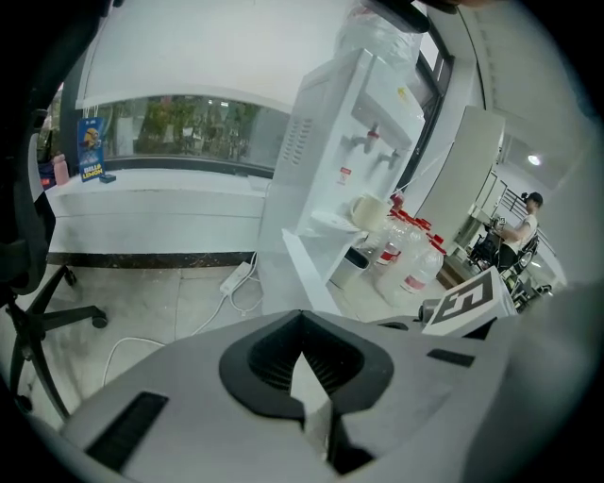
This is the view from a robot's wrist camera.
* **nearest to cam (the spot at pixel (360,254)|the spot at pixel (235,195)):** spot at pixel (235,195)
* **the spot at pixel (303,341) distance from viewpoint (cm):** 9.6
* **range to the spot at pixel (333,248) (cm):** 58.7
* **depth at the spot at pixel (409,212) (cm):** 125.4
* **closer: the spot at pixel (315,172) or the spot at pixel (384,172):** spot at pixel (315,172)
